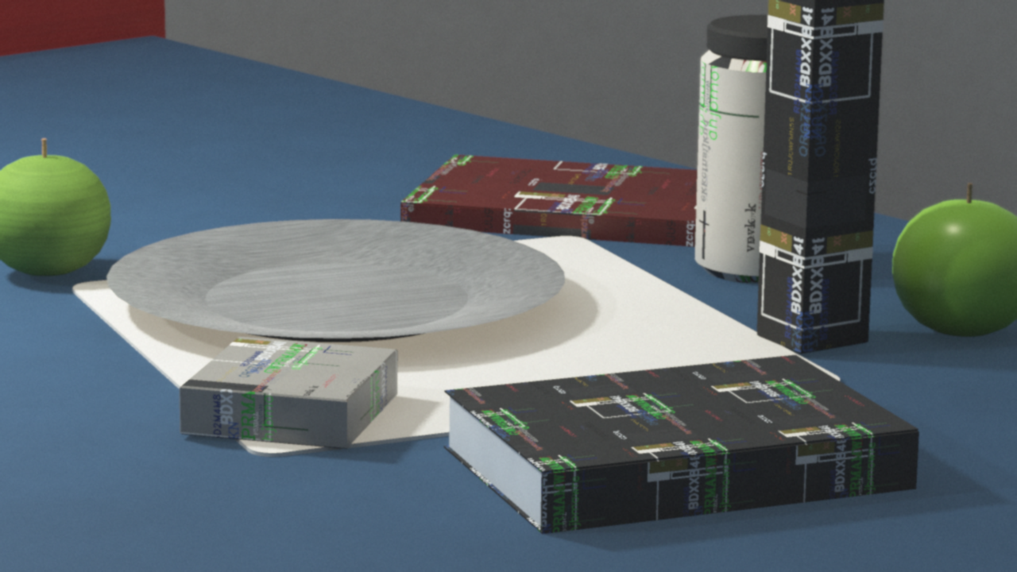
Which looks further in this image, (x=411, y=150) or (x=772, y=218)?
(x=411, y=150)

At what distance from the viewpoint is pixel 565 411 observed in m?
1.312

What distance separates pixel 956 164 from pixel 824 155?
3.749 meters

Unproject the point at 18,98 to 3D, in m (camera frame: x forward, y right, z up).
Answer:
(2.088, -0.345, 0.132)

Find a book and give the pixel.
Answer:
(678, 442)

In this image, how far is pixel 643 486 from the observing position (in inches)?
49.26

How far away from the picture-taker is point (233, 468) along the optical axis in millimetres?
1317

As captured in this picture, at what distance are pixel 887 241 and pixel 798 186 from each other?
0.261 metres

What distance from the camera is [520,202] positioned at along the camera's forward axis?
5.724 feet

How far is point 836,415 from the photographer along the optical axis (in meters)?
1.311

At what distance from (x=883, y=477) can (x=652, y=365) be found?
0.204m

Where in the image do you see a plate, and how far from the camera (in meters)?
(336, 279), 1.606 meters

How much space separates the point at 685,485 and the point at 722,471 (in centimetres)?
1.8

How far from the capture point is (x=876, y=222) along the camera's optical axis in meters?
1.769

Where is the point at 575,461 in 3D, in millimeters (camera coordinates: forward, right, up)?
(1245, 28, -74)

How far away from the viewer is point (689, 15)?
4899mm

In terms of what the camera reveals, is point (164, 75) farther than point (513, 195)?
Yes

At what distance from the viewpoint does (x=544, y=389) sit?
1.343m

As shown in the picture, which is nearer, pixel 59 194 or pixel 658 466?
pixel 658 466
